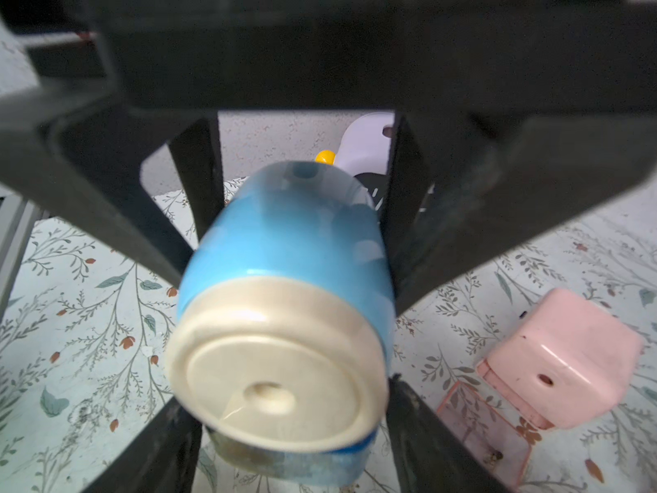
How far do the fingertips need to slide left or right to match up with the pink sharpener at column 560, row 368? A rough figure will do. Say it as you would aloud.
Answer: right: sixteen centimetres
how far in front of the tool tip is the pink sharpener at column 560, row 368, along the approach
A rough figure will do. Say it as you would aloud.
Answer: five centimetres
